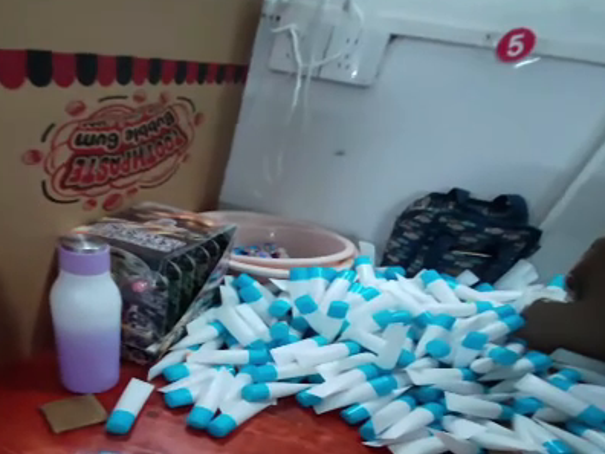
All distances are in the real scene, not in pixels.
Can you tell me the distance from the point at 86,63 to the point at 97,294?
0.971ft

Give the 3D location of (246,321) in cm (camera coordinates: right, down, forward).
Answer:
(-7.8, 17.2, 67.5)

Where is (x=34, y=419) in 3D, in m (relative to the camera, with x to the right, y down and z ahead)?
(-0.299, 0.268, 0.452)

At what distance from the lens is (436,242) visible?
33.52 inches

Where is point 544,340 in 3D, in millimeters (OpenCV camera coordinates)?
(353, 219, 726)

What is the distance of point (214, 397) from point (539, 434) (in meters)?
0.396

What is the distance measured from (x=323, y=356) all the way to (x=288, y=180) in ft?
1.594

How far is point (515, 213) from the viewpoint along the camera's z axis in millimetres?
894

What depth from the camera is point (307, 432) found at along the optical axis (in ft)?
1.724

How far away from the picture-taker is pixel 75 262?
17.87 inches

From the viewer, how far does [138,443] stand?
17.60 inches

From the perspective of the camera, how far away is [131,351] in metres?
0.597

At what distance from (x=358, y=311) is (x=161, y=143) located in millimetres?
424

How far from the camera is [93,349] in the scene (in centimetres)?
49.4

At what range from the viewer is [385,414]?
1.766 ft

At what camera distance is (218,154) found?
3.306 feet
